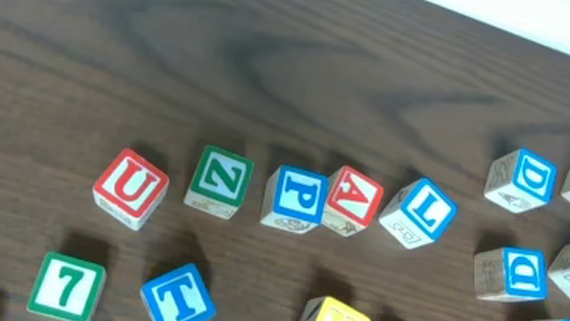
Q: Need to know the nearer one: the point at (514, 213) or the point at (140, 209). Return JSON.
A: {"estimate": "point at (140, 209)"}
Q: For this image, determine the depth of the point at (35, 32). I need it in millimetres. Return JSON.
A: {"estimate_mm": 313}
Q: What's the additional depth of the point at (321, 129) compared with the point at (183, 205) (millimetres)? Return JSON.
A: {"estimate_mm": 46}
